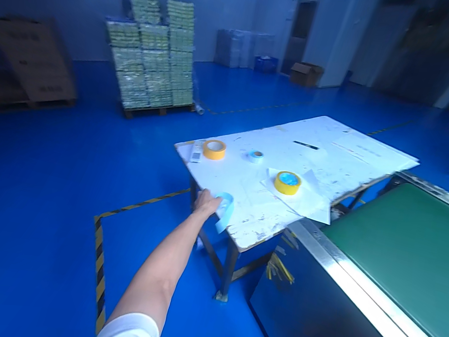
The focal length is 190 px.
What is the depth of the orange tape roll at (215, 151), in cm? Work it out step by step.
Edge pixels: (202, 149), (226, 149)
True span ≈ 11.3 cm
Span in pixels = 226 - 202 = 24 px
Distance from the camera = focal length · true span / span in pixels = 190 · 11.3 / 24 = 89.5 cm
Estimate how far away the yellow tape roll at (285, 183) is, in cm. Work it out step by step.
Edge pixels: (273, 183), (300, 183)
True span ≈ 11.0 cm
Span in pixels = 300 - 273 = 27 px
Distance from the camera = focal length · true span / span in pixels = 190 · 11.0 / 27 = 77.4 cm
